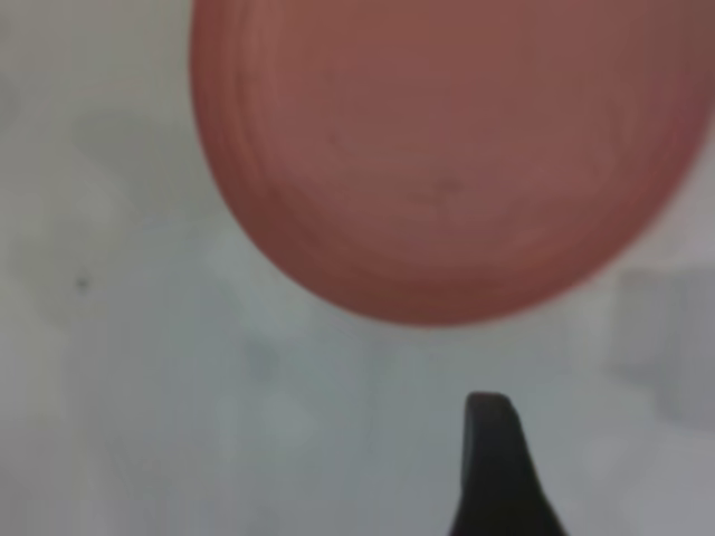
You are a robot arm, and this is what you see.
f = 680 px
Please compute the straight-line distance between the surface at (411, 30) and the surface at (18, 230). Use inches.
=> Approximately 9.7 in.
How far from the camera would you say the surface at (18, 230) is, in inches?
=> Approximately 14.9 in.
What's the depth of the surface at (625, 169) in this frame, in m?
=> Approximately 0.235 m.
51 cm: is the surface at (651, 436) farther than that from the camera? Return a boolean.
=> False
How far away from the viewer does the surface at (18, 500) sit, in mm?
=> Approximately 403 mm.
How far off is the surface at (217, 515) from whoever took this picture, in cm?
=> Approximately 33.6 cm.
